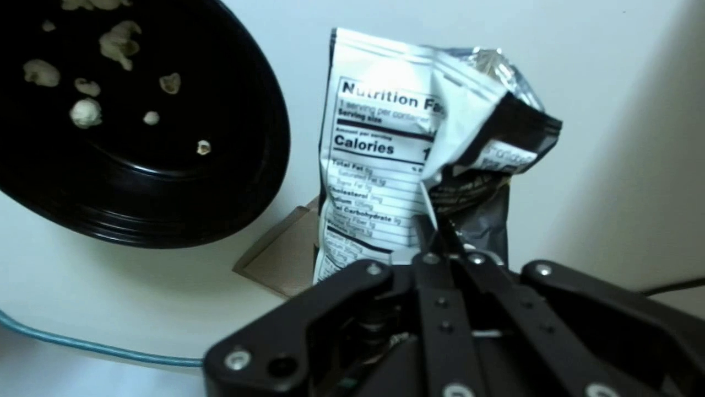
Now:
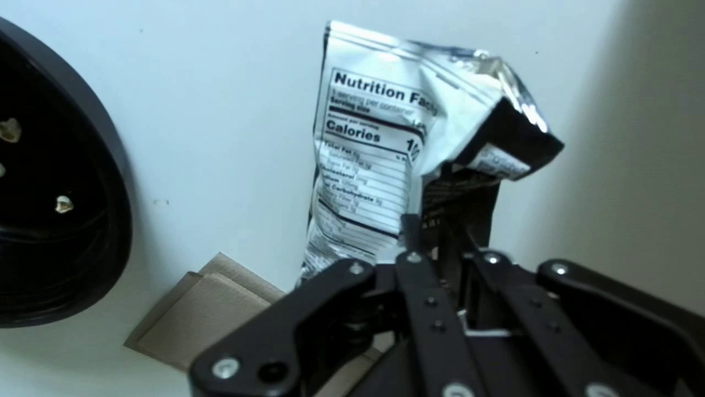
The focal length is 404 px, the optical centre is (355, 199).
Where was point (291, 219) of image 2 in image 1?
hidden
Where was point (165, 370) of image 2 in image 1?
[262, 293]
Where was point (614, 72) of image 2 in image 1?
[689, 33]
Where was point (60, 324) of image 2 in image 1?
[180, 252]
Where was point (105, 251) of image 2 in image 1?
[258, 184]
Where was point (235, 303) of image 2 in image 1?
hidden
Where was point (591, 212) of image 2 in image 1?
[649, 155]
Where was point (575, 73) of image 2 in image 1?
[655, 33]
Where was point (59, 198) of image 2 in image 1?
[200, 142]
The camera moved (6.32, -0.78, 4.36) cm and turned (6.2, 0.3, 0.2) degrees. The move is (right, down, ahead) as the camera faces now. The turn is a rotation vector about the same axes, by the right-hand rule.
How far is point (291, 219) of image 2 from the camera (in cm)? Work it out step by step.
Match in image 1: hidden, so can't triangulate
Estimated depth ≈ 24.6 cm
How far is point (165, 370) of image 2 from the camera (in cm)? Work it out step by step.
Match in image 1: (262, 293)
Lens distortion: small
With the camera's turn undone = (262, 293) rotated by (-6.2, -0.3, -0.2) degrees = (257, 341)
Shift in x = 257 − 165 = 92 px
Pixels from centre = 257 − 355 = -98 px
Depth = (focal length × move right − pixels from centre × move ahead) ÷ shift = (404 × 6.32 − (-98) × 4.36) ÷ 92 = (2553.28 − (-427.28)) ÷ 92 = 2980.56 ÷ 92 = 32.4 cm
